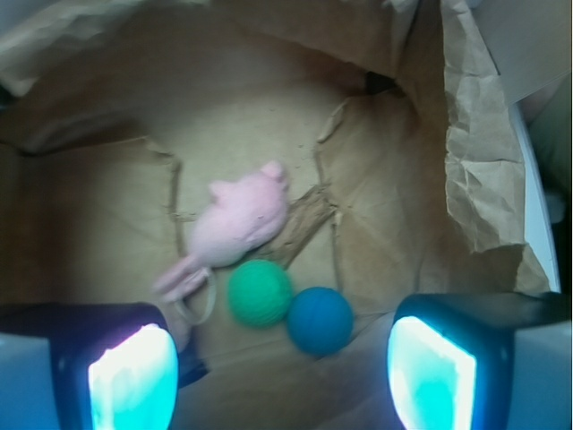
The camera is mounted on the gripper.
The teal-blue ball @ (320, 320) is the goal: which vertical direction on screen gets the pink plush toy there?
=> down
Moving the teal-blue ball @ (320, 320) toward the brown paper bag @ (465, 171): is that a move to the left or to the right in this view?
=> right
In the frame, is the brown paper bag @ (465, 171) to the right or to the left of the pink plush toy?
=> right
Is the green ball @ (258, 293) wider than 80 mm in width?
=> no
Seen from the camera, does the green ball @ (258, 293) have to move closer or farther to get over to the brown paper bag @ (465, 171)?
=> closer
